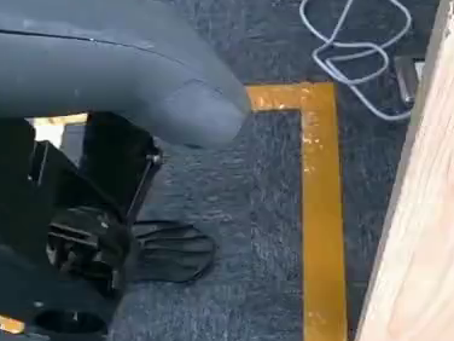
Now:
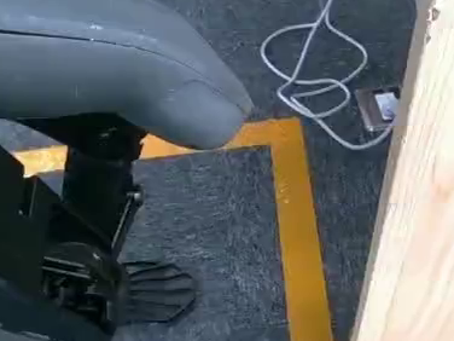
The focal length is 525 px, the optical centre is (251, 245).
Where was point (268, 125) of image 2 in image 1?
[301, 88]
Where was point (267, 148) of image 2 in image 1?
[297, 112]
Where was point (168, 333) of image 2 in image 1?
[183, 293]
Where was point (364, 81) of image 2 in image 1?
[405, 47]
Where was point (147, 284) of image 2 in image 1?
[166, 244]
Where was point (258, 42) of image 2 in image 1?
out of view
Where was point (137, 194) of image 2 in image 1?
[156, 156]
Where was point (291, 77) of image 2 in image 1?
[329, 39]
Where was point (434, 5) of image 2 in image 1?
out of view
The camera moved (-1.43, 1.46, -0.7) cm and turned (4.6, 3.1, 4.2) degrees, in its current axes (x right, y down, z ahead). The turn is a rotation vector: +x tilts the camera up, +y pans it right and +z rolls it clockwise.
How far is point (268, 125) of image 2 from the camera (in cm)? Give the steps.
Match in image 1: (301, 88)
Lens distortion: small
With the camera's turn undone = (301, 88) rotated by (-4.6, -3.1, -4.2) degrees = (262, 131)
Shift in x = 262 - 268 = -6 px, too small to triangulate
Estimated depth ≈ 115.0 cm
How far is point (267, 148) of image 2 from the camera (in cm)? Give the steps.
Match in image 1: (297, 112)
Lens distortion: small
With the camera's turn undone = (297, 112) rotated by (-4.6, -3.1, -4.2) degrees = (260, 154)
Shift in x = 260 - 267 = -7 px, too small to triangulate
Estimated depth ≈ 111.2 cm
